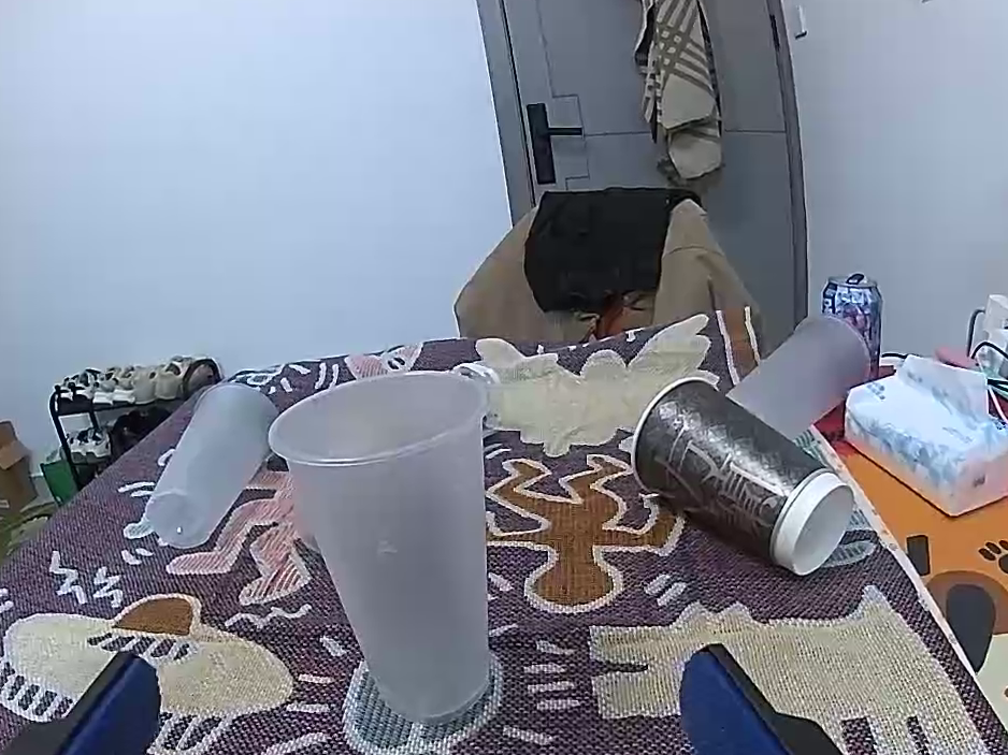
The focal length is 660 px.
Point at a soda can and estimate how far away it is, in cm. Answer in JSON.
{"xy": [855, 300], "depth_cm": 52.9}
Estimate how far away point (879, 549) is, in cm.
33.7
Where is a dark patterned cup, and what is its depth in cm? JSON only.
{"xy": [700, 450], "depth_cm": 38.3}
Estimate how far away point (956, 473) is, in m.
0.345
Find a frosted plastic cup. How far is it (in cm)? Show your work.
Position in the image: (402, 421)
Edges: (377, 377), (382, 695)
Size in the image = √((382 - 377)² + (695 - 377)²) = 318 px
True size ≈ 15.2 cm
Distance = focal length × true size / size in the image = 660 × 15.2 / 318 = 31.5 cm
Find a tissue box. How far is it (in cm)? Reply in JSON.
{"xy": [921, 421], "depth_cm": 38.9}
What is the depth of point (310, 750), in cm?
30.1
